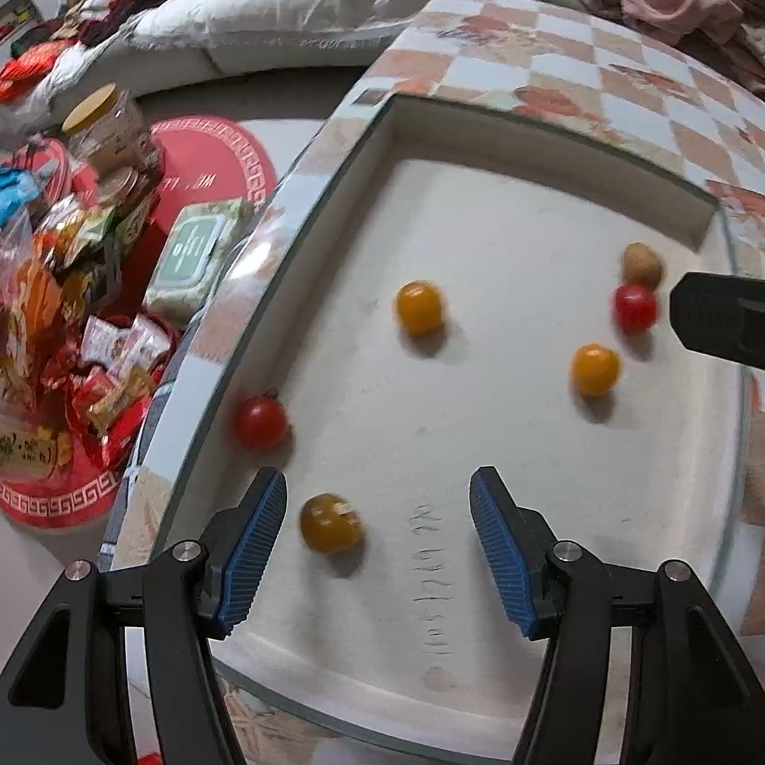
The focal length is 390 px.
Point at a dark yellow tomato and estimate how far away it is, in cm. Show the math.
Position in the image: (330, 523)
Edges: (299, 531), (359, 516)
Size in the image = √((359 - 299)² + (531 - 516)²) = 62 px
True size ≈ 2.2 cm
Depth = focal length · true size / size in the image = 390 · 2.2 / 62 = 13.8 cm
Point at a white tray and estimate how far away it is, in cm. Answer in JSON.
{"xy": [469, 610], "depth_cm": 12.9}
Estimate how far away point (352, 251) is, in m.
0.19
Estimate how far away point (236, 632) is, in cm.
13.2
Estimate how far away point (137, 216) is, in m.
0.36
